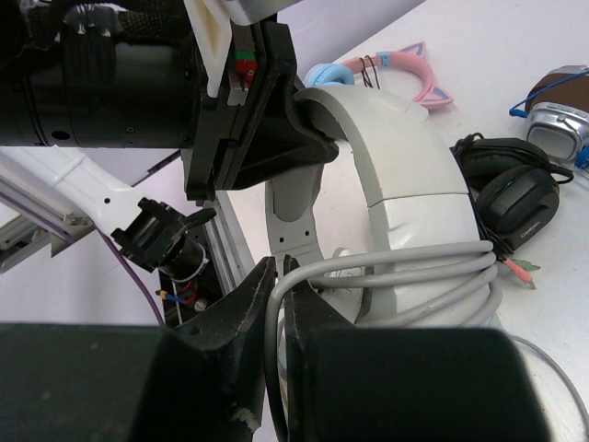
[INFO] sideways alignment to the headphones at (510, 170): 21 centimetres to the right.
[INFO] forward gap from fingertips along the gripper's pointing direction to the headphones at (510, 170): 18 centimetres.
